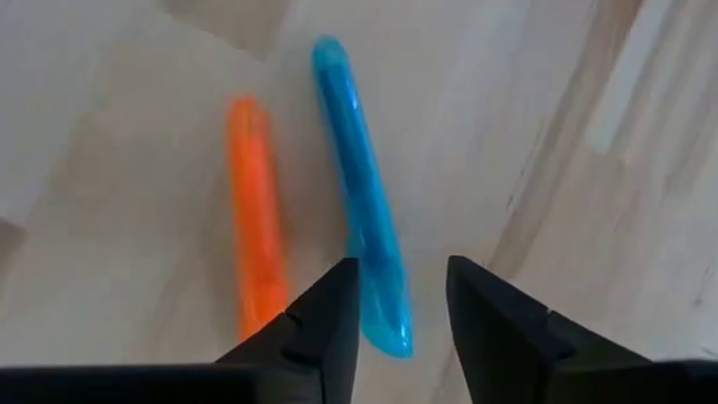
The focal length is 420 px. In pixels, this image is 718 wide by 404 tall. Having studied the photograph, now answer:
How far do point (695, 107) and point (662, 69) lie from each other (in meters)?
0.016

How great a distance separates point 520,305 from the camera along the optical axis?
0.075 metres

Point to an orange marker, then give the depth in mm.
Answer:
(252, 214), 112 mm

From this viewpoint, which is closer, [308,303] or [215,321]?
[308,303]

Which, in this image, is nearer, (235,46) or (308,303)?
(308,303)

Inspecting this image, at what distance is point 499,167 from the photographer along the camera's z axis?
121 mm

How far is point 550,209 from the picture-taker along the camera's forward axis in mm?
122

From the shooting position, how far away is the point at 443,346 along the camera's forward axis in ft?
0.396

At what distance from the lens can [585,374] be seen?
0.049 meters

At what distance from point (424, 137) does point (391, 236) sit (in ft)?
0.097

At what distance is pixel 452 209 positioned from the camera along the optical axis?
4.73 inches

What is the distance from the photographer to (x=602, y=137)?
0.123m

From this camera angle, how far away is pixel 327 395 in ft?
0.209

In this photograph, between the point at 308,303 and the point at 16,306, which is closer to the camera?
the point at 308,303

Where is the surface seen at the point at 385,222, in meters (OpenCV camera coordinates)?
(0.007, 0.005, 0.114)

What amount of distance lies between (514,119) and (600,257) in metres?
0.049

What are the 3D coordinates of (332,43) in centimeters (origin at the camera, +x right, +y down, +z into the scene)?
(-0.7, -4.3, 11.4)

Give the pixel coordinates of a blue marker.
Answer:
(360, 194)

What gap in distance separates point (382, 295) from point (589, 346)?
2.32 inches
